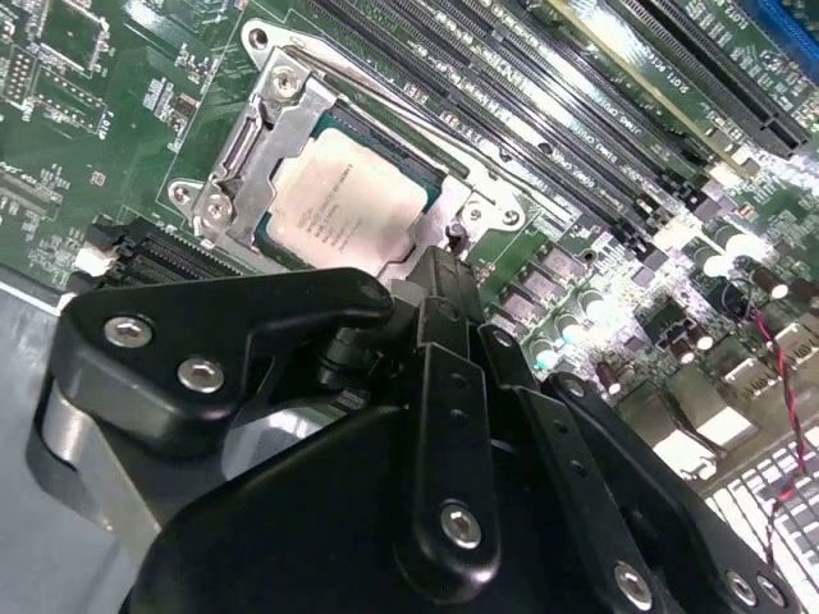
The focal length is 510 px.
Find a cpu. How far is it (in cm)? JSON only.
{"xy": [346, 205], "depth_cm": 16.2}
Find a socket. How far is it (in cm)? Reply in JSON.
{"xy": [257, 141], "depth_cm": 15.4}
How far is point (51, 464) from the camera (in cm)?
7.6
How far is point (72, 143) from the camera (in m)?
0.161
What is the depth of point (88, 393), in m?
0.067
